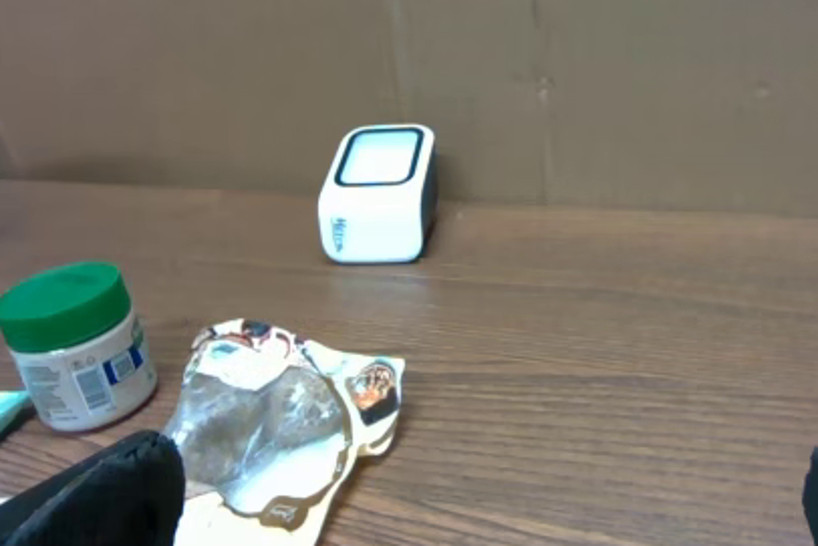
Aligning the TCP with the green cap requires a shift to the left.
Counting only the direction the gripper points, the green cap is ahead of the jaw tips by 246 mm.
